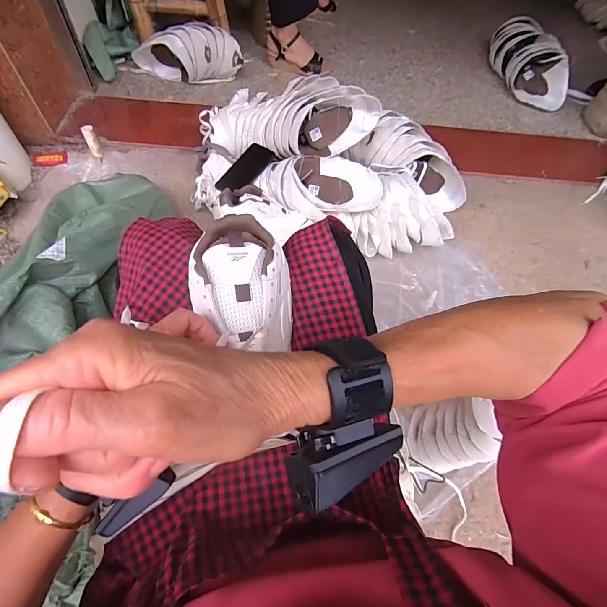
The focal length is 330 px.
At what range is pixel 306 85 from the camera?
83.5 cm

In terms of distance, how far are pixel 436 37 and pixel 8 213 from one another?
163.0 cm

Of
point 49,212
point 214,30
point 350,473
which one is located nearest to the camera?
point 350,473

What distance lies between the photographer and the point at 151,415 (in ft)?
0.360

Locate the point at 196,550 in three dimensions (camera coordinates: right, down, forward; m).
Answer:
(-0.082, 0.187, 0.240)

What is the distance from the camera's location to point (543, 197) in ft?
3.424

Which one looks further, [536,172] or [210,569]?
[536,172]

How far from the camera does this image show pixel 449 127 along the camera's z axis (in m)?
1.124

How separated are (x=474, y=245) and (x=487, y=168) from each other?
0.278 metres

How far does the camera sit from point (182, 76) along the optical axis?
42.61 inches

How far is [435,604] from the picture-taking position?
0.183 meters

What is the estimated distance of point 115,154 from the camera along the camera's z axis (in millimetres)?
943

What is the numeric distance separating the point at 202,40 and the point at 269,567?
1.276 metres

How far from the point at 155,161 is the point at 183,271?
74.6 centimetres

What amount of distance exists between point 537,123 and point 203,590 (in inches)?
58.39

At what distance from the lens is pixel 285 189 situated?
78.9 centimetres

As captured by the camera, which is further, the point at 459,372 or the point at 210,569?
the point at 210,569

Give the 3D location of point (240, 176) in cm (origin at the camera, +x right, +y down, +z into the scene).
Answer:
(-16.0, -31.0, 82.2)

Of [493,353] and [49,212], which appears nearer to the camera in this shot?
[493,353]

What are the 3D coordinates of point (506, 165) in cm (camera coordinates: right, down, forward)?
(60.8, -41.4, 107.5)

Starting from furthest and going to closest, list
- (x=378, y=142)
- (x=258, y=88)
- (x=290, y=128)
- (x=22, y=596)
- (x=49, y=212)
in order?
1. (x=258, y=88)
2. (x=378, y=142)
3. (x=290, y=128)
4. (x=49, y=212)
5. (x=22, y=596)

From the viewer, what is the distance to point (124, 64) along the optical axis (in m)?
1.103

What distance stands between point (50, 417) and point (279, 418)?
0.085 metres
